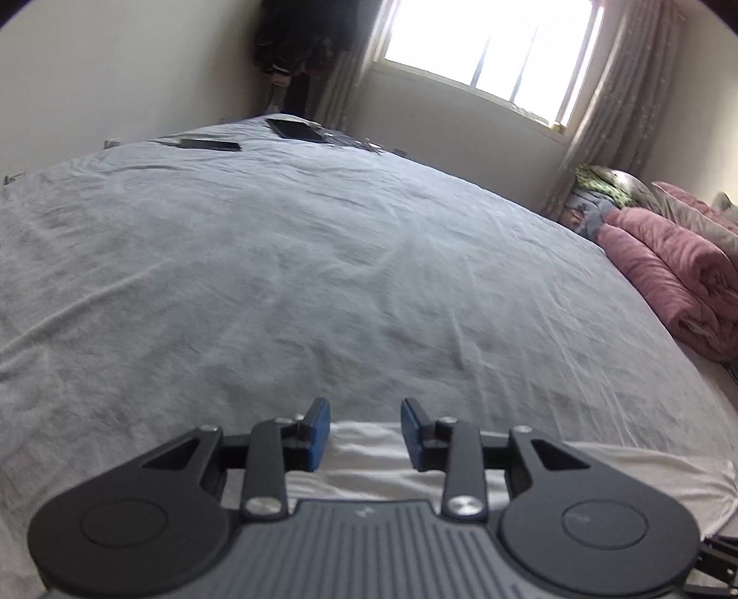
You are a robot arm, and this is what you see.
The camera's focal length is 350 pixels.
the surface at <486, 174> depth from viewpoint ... 2.086 meters.
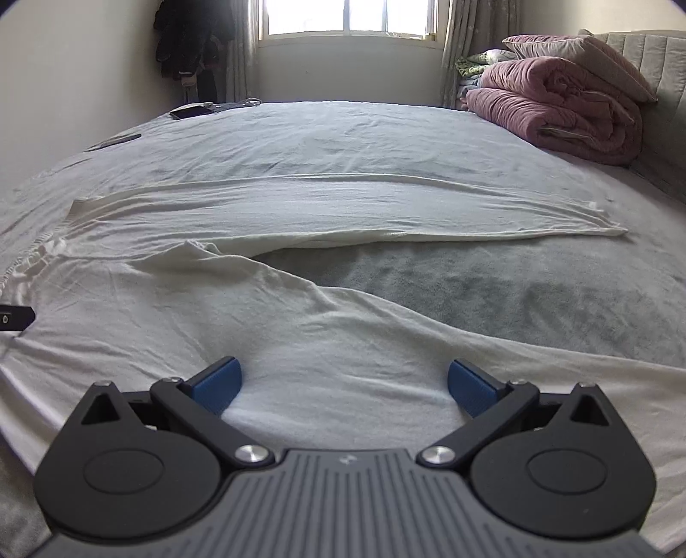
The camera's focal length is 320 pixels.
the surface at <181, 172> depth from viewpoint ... 0.403 meters.
